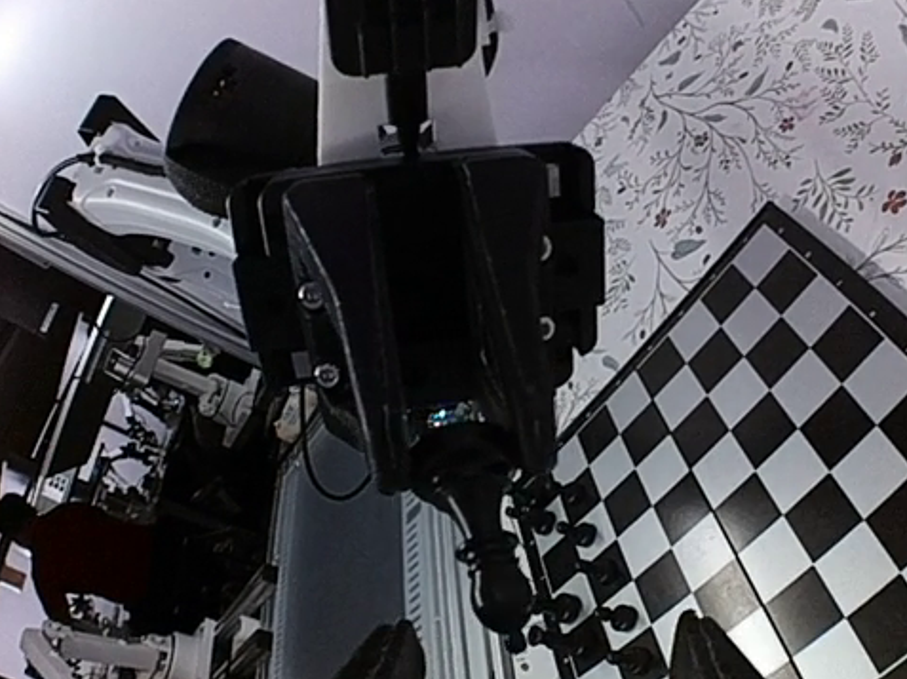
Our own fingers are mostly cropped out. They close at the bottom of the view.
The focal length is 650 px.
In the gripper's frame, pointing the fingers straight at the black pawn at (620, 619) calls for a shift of 4.8cm to the right and 20.6cm down.
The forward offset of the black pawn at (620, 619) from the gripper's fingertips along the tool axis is 16.9cm.
